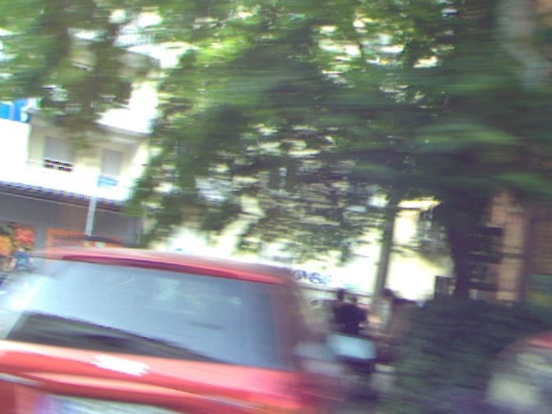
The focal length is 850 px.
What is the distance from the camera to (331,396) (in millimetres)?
4235

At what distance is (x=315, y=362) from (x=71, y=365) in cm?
132

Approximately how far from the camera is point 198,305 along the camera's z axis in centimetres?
381

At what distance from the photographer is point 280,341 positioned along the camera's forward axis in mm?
3777

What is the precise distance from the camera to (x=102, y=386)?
11.5 ft

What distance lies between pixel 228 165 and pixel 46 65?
2265 mm

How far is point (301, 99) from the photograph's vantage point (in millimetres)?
6788

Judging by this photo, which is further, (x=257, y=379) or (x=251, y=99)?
(x=251, y=99)

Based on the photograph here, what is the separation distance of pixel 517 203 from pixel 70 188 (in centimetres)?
2669

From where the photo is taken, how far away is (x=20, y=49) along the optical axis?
783 centimetres

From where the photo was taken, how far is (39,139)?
33.6m

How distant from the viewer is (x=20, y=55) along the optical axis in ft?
25.6

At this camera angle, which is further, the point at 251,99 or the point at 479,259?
the point at 479,259

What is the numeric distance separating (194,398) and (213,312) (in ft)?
1.36

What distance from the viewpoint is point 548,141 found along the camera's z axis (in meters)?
7.11

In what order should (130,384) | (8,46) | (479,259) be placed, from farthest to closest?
(479,259)
(8,46)
(130,384)

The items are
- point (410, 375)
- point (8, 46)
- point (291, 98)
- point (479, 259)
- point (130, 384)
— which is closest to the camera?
point (130, 384)

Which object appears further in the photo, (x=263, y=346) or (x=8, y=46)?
(x=8, y=46)

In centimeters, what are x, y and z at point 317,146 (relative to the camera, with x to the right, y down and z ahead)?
(35, -46, 697)

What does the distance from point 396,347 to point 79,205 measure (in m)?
22.2

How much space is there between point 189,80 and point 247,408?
378 cm

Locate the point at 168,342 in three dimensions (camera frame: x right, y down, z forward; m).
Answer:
(-0.48, 0.59, 3.86)

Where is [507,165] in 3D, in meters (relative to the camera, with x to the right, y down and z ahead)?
(2.03, -0.35, 7.34)
